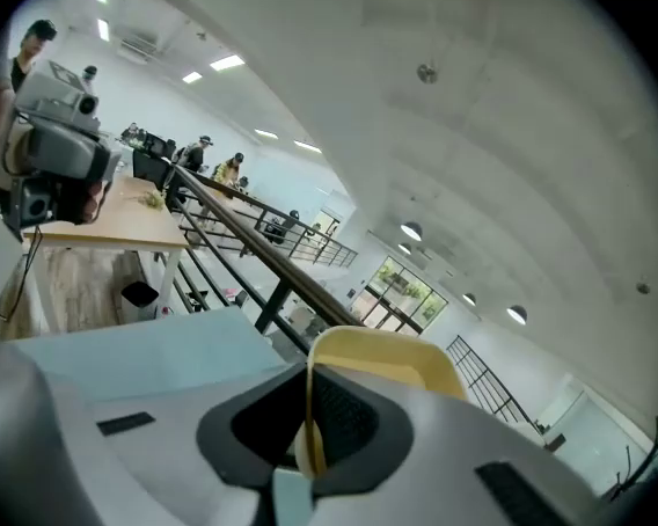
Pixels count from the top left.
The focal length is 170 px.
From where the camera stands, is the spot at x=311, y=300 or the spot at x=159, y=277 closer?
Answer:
spot at x=311, y=300
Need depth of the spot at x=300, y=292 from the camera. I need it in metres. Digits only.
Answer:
0.650
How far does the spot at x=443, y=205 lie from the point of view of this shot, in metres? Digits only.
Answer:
4.035
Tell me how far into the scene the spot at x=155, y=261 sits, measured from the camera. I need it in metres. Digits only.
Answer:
1.278
